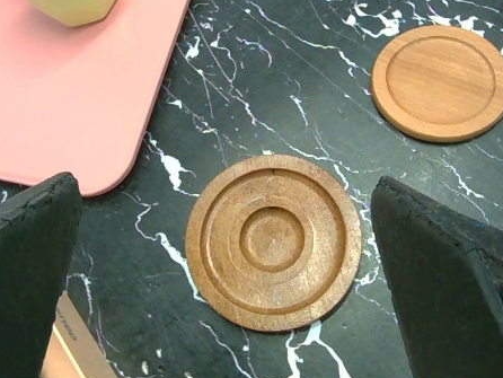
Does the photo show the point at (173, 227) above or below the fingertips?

below

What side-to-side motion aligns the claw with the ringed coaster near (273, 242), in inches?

right by 1.1 inches

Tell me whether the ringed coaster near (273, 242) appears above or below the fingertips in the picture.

below

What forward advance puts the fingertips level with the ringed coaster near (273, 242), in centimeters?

5.7 centimeters

